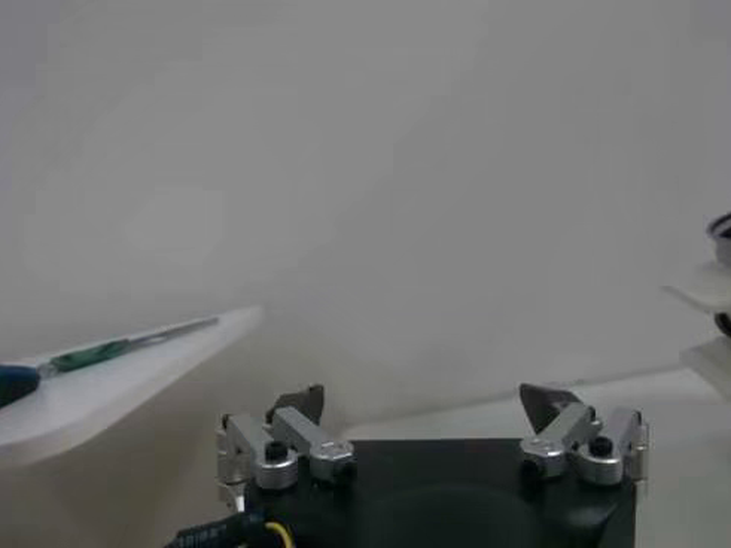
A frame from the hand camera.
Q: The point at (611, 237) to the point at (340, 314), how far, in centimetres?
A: 36.9 centimetres
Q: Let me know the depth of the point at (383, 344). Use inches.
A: 26.7 inches
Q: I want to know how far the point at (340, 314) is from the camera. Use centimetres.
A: 67.9 centimetres
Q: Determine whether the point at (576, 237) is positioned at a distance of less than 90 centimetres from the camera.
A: yes
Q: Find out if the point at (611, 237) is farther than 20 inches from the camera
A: yes
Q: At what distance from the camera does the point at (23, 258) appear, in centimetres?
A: 73.8 centimetres
